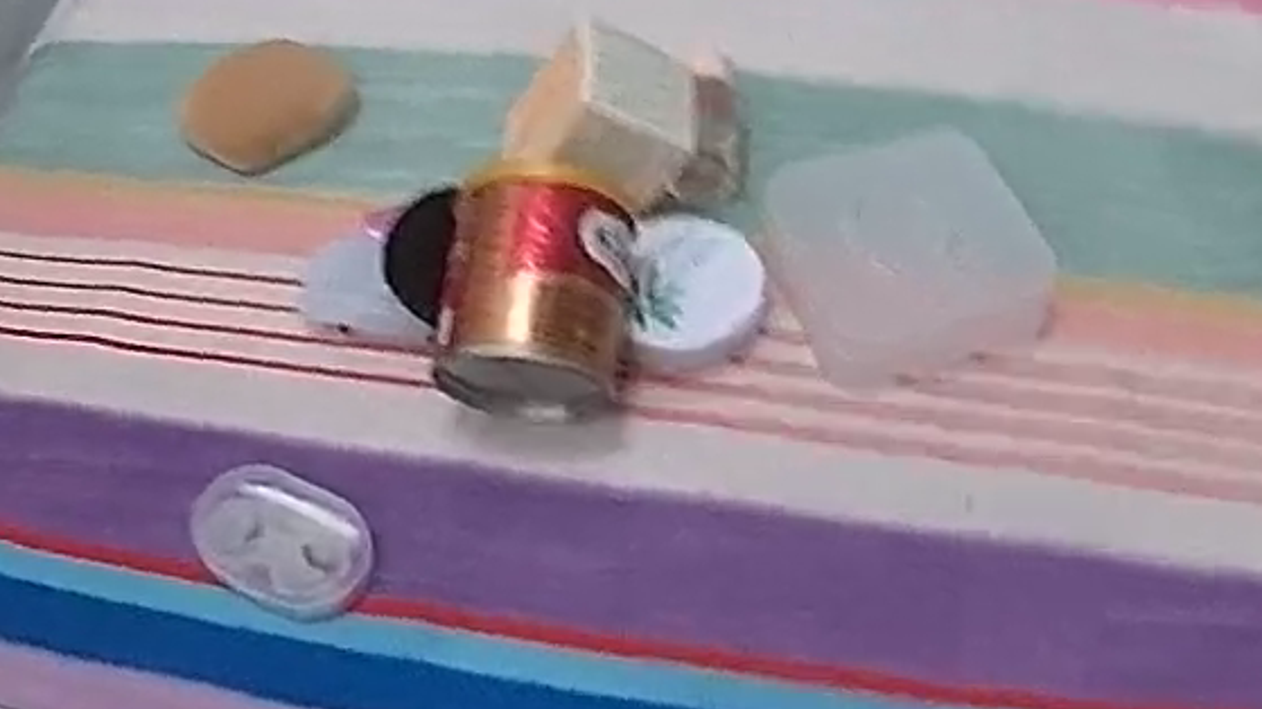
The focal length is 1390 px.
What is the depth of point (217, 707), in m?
0.38
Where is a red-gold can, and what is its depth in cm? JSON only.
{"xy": [538, 303], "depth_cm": 39.3}
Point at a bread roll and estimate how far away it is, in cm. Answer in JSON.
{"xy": [265, 102], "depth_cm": 52.2}
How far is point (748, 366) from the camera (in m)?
0.44
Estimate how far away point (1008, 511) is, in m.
0.40
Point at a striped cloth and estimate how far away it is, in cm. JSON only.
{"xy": [603, 622], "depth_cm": 39.2}
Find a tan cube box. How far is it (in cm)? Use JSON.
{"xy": [610, 95], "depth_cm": 43.4}
